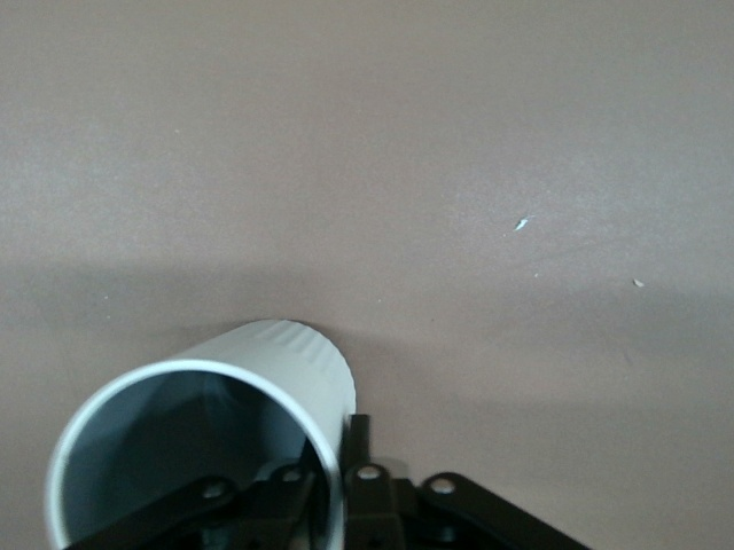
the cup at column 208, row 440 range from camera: 7.7 in
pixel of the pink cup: no pink cup in view
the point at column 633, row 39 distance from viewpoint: 8.1 in
